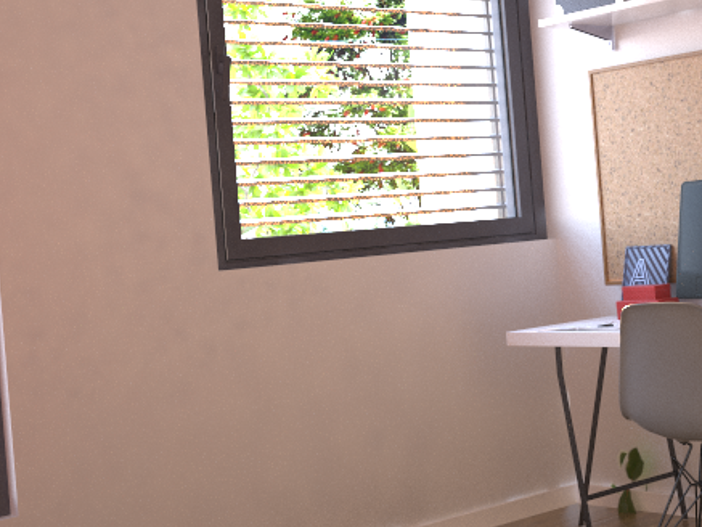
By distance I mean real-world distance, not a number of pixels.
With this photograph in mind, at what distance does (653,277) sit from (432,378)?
2.92 ft

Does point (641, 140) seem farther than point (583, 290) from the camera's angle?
No

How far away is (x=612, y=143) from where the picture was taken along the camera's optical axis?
531 cm

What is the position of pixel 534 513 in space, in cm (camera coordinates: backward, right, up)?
(-551, 71, -97)

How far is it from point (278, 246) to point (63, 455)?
1026 mm

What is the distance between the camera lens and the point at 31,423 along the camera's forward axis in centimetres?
430

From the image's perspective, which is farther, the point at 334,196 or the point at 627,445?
the point at 627,445

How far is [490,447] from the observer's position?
17.7ft

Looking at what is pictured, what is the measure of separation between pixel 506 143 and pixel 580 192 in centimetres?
35

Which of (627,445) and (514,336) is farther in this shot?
(627,445)

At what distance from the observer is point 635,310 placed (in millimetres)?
4248

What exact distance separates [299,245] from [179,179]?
1.77 feet

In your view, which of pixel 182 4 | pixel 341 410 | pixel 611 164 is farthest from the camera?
pixel 611 164

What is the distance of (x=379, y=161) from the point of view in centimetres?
521

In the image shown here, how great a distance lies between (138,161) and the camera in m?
4.53

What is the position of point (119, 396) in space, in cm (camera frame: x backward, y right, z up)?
(-447, -70, -40)

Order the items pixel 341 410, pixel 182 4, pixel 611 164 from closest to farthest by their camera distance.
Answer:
pixel 182 4
pixel 341 410
pixel 611 164

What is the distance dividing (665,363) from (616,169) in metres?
1.26

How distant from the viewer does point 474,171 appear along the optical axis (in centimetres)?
549

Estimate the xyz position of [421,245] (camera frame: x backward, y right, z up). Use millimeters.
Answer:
(-5298, 264, 69)

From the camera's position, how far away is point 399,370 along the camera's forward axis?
5.14 m

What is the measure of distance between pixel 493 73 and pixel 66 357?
212cm

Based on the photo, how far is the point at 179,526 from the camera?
4.58 m
